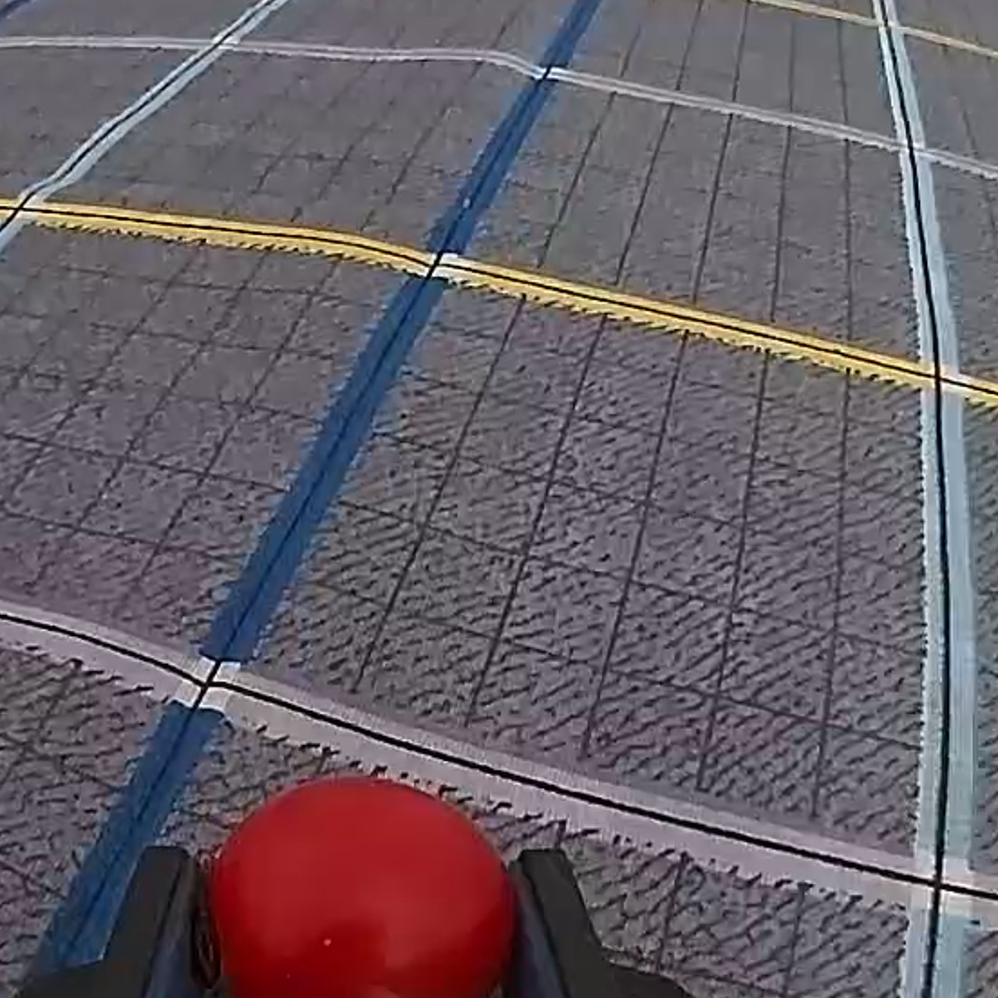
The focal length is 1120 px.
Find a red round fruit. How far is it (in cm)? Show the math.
Position in the image: (360, 906)
Endpoints: (219, 951), (511, 889)
Size in the image = sqrt((511 - 219)**2 + (951 - 889)**2) = 299 px
Real size ~ 2.9 cm
Depth = focal length * real size / size in the image = 1120 * 2.9 / 299 = 10.9 cm
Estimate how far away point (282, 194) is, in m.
0.24
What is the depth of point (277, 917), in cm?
10.3
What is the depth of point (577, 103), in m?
0.27
